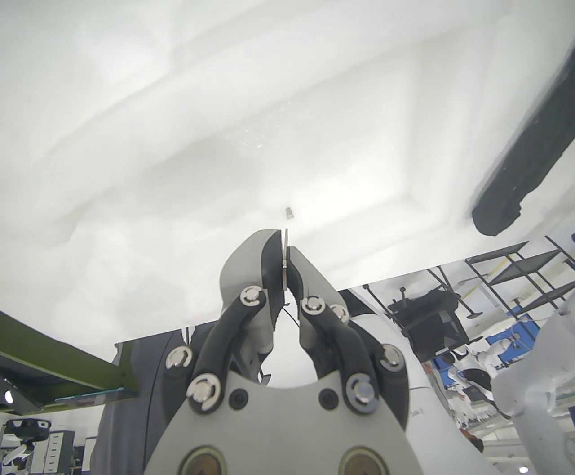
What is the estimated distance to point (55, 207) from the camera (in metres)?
0.134

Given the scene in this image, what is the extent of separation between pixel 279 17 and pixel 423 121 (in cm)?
11.9

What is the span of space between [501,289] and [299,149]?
3.923 meters

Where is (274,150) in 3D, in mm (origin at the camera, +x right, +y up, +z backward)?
(-5, 61, -139)

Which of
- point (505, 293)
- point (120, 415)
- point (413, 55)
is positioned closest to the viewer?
point (413, 55)

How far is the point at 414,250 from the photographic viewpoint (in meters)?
0.306

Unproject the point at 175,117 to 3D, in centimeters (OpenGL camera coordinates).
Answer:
(-6.0, 7.2, -11.8)

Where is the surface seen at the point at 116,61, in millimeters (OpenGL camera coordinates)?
(-81, 90, -96)

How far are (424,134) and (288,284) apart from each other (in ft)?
0.505

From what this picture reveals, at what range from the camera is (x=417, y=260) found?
333 millimetres

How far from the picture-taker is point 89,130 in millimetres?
113

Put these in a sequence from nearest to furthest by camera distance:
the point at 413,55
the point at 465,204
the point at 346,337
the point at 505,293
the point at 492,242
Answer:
the point at 346,337, the point at 413,55, the point at 465,204, the point at 492,242, the point at 505,293

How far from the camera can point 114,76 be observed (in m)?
0.100

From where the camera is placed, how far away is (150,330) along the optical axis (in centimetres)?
28.1

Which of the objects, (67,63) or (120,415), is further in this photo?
(120,415)

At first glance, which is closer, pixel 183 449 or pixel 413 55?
pixel 183 449

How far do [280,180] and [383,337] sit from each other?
1.745ft

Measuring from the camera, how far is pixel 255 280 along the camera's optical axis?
0.335 feet

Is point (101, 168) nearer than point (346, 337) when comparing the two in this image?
No

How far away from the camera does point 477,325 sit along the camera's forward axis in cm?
272.7

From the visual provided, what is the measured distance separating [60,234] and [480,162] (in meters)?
0.376

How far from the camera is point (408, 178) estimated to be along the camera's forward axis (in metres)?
0.187

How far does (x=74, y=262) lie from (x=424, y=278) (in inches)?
107.79
